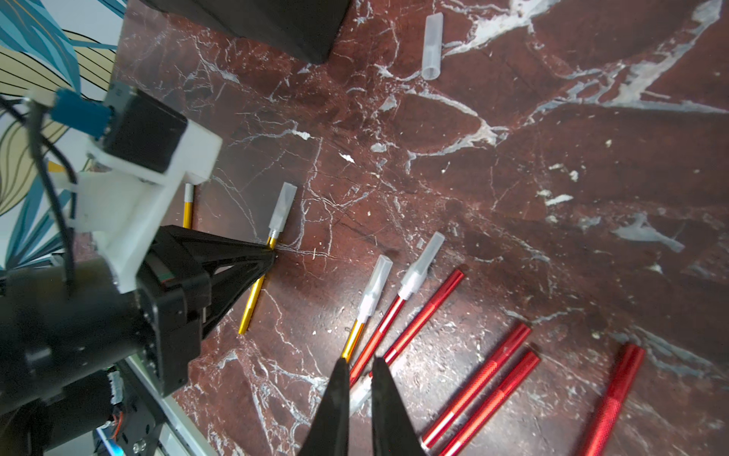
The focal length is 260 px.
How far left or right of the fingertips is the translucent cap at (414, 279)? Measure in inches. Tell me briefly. Maybe 1.4 inches right.
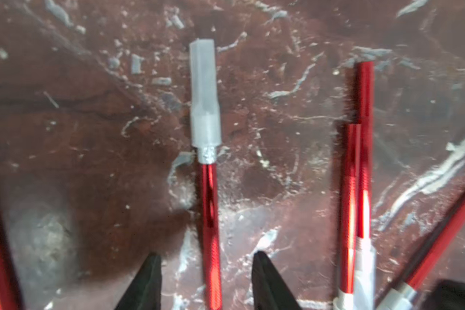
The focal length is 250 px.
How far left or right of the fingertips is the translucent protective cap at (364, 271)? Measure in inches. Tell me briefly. Maybe 3.7 inches right.
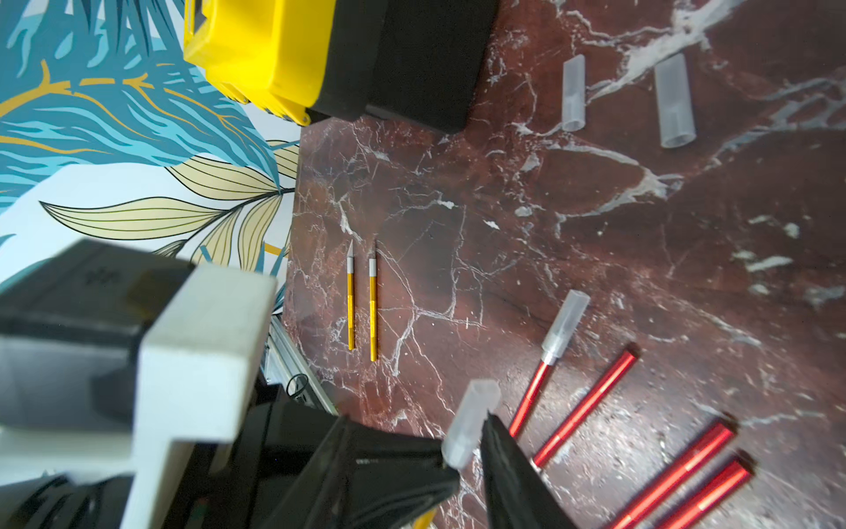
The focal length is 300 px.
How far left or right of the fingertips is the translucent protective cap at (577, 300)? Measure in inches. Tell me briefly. Maybe 3.9 inches right.
